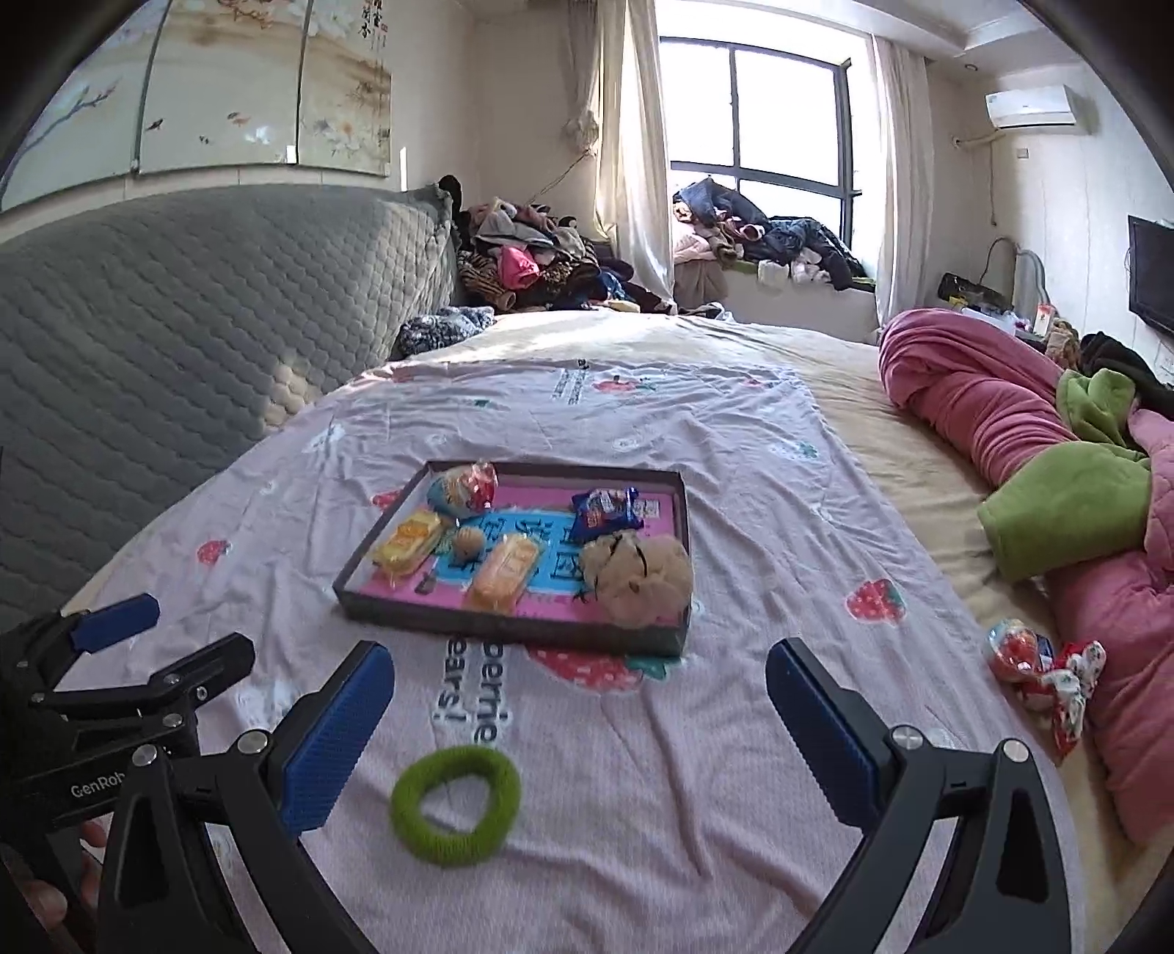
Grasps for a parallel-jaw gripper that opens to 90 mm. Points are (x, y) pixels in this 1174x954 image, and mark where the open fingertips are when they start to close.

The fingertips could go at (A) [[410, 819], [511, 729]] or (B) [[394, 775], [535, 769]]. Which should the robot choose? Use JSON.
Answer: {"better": "B", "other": "finger_hits_object"}

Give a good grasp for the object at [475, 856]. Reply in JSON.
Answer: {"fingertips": [[398, 839], [522, 766]]}

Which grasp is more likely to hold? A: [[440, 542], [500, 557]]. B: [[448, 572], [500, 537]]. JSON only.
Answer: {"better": "B", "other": "blocked"}

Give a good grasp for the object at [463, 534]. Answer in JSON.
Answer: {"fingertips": [[435, 562], [501, 537]]}

